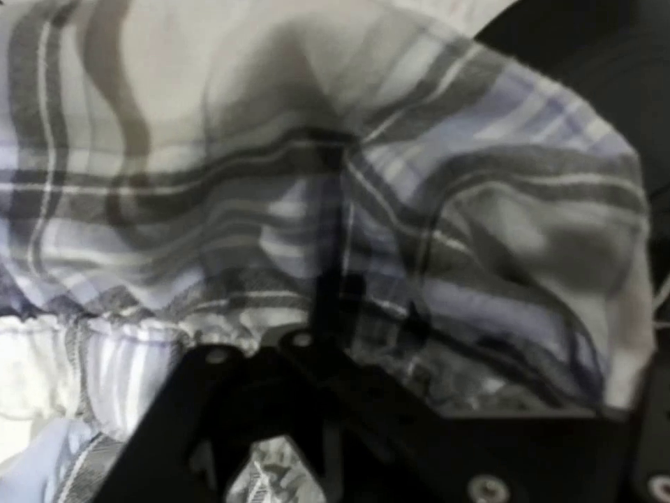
(1) 30 cm: is the checked fabric at (194, 230) farther than that from the camera?
Solution: no
(2) So how far away from us is the spot at (123, 85) in this picture?
Solution: 14.6 cm
(3) What distance is the spot at (368, 203) from the camera at?
Solution: 14.6 cm
(4) Is the spot at (654, 391) more in the foreground than the spot at (169, 297)?
Solution: yes
(5) Is the spot at (366, 117) out past 20 cm from the camera?
Solution: no
(6) How far is the spot at (368, 203) away from the checked fabric at (194, 230)?
Solution: 5.5 cm
(7) distance camera the spot at (397, 93)
Solution: 13.5 cm
